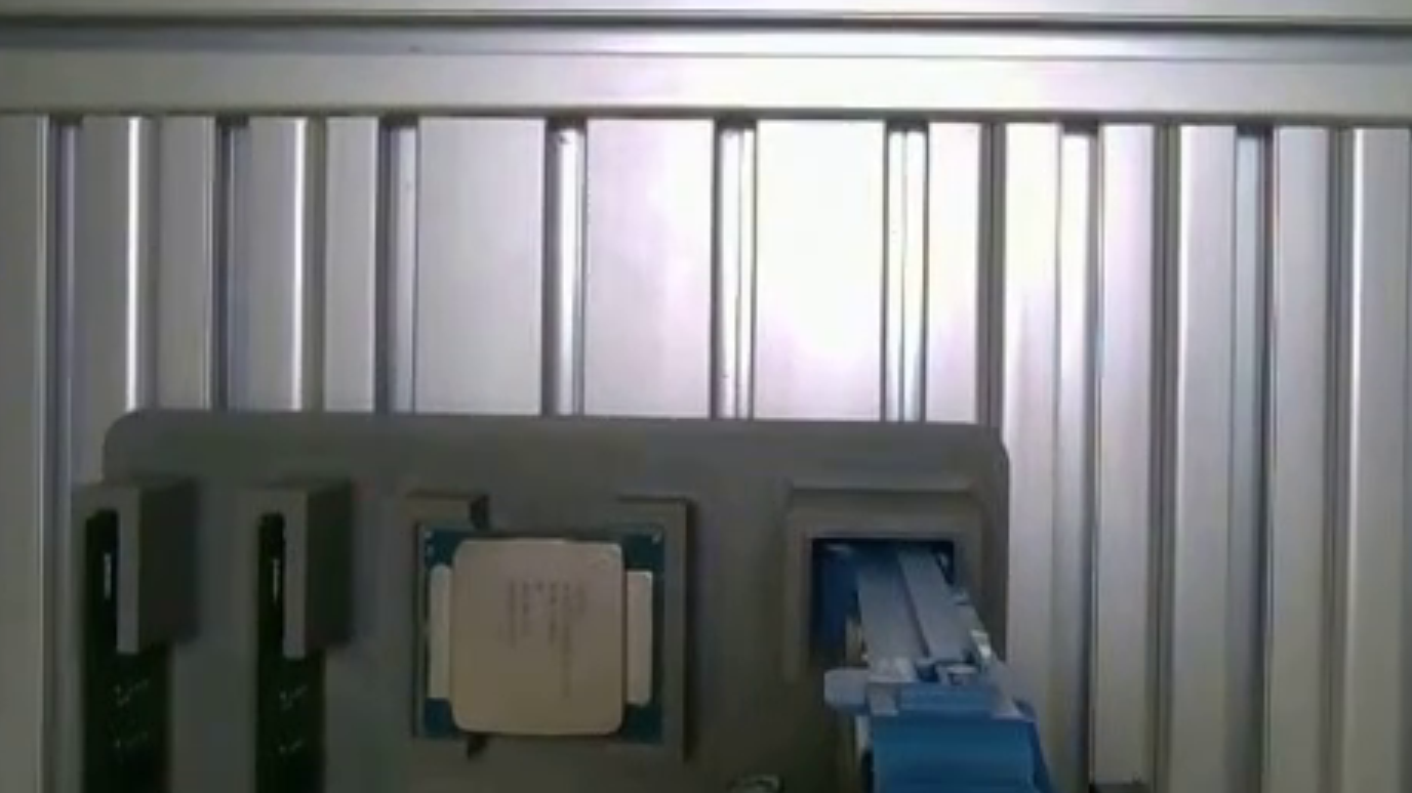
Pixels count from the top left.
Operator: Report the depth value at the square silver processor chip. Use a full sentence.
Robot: The camera depth at the square silver processor chip is 0.260 m.
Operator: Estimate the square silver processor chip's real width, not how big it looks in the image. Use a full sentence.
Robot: In reality, the square silver processor chip is 0.038 m wide.
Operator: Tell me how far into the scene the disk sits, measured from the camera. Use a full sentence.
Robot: The distance from the camera to the disk is 0.118 m.
